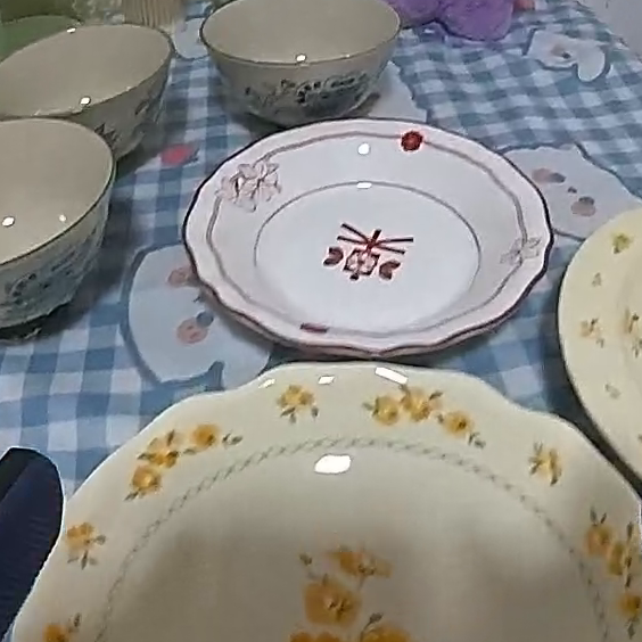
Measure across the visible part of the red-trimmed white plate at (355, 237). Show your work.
True span ≈ 17.4 cm
Edge pixels: (186, 237), (549, 237)
Span in pixels = 549 - 186 = 363 px
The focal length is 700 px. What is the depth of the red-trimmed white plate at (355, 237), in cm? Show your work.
Distance from the camera = focal length · true span / span in pixels = 700 · 17.4 / 363 = 33.6 cm
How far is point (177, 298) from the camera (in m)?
0.344
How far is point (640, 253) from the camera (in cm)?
31.9
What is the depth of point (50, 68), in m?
0.432
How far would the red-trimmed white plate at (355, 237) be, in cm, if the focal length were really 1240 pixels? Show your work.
Distance from the camera = focal length · true span / span in pixels = 1240 · 17.4 / 363 = 59.4 cm
